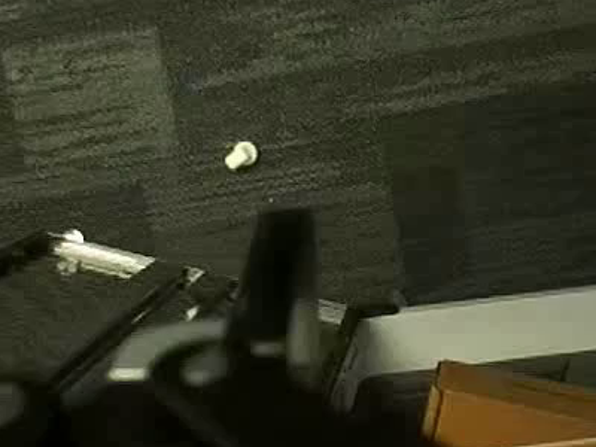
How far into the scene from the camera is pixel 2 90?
1598mm

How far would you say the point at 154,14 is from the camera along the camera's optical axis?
60.99 inches

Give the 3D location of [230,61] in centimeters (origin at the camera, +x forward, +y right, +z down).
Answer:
(154.0, -9.1, -22.6)

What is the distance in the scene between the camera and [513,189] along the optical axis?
1.50 meters

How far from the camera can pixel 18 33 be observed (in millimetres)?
1584

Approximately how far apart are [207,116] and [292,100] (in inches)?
4.81

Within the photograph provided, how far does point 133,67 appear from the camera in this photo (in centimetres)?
156.3

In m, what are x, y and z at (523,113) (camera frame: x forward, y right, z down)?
(1.483, 0.314, -0.153)

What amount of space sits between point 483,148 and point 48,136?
2.013 feet

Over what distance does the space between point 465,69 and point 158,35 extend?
0.43m

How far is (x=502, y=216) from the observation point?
4.936ft

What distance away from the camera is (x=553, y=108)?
58.09 inches

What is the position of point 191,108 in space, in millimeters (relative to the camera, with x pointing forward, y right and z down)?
(1558, -146, -163)

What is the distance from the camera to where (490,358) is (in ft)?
4.31

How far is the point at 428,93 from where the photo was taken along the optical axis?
4.925 feet

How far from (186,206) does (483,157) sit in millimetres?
425
